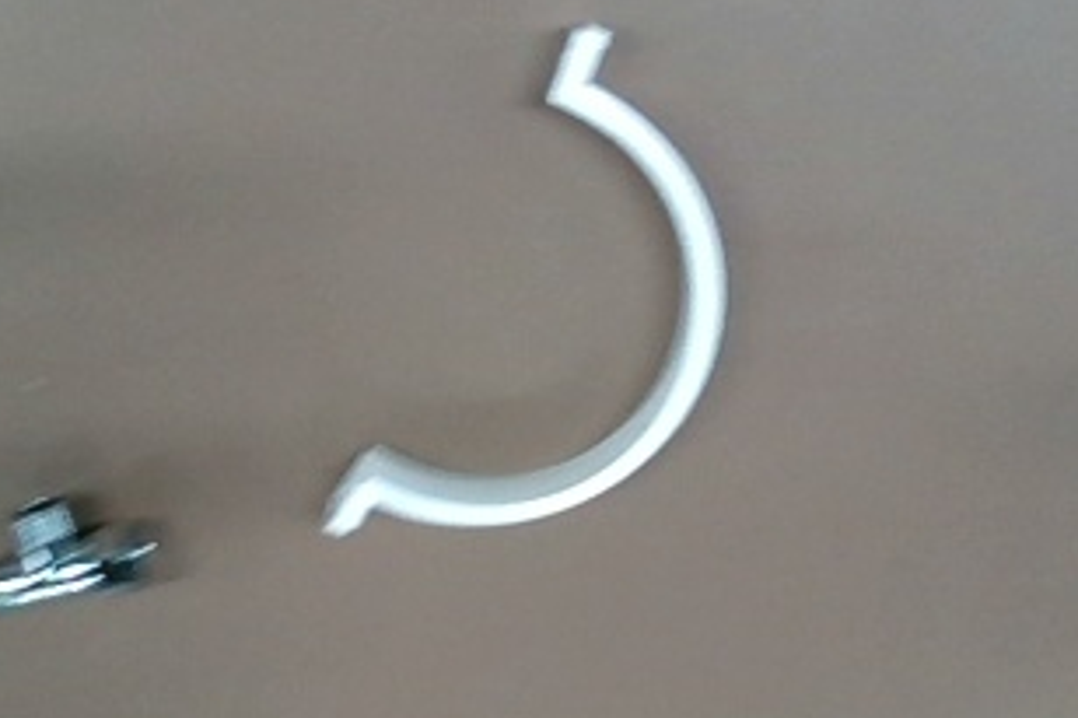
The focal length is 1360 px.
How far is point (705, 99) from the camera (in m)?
0.458
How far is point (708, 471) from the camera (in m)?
0.496
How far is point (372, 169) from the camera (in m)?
0.460
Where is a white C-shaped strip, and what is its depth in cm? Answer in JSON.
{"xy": [390, 481], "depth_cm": 48.1}
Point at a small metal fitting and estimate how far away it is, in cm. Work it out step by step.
Location: (64, 551)
Opposite edges: (51, 498), (69, 598)
Size in the image = sqrt((69 - 51)^2 + (598 - 498)^2) = 102 px
Real size: about 3.8 cm
Depth = focal length * real size / size in the image = 1360 * 3.8 / 102 = 50.7 cm
